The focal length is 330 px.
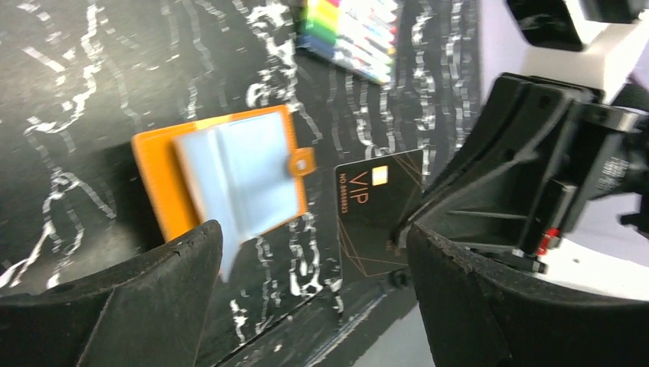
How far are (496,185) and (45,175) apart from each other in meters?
0.261

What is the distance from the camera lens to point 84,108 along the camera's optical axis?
0.629ft

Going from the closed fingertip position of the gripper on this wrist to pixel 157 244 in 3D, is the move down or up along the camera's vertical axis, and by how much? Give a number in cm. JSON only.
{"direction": "down", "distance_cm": 2.2}

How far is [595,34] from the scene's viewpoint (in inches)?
6.88

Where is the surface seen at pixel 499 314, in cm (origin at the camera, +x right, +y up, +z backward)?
(4.0, -2.9, -7.3)

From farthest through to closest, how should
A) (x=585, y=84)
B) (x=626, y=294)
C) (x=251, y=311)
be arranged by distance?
(x=626, y=294) → (x=251, y=311) → (x=585, y=84)

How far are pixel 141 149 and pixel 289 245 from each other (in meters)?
0.167

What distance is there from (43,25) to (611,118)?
0.984ft

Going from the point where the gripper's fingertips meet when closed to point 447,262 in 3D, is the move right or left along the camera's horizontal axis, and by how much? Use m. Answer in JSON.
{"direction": "right", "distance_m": 0.042}

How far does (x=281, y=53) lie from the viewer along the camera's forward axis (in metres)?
0.290

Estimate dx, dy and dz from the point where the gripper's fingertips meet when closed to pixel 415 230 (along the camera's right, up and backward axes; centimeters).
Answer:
(4.2, 0.0, 1.4)

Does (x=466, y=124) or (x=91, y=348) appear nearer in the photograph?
(x=91, y=348)

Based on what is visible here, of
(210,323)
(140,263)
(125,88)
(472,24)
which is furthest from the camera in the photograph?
(472,24)

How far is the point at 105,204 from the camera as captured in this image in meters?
0.204

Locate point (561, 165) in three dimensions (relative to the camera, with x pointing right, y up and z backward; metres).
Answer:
(0.139, 0.012, -0.187)

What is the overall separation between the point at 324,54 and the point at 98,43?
181 mm

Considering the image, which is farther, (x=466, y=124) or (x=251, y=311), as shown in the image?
(x=466, y=124)

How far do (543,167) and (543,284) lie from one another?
0.137 metres

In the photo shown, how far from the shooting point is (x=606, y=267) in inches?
15.01

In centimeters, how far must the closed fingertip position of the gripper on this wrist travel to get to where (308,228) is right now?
18.4

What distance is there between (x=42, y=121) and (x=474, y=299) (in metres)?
0.223

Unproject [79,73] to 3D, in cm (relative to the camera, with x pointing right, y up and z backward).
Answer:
(-13.8, 6.5, -18.9)

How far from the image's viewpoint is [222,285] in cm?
26.8

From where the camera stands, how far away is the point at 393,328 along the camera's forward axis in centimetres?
47.0

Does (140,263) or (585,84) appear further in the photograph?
(585,84)

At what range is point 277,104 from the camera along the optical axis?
0.292m

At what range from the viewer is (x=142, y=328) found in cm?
8.2
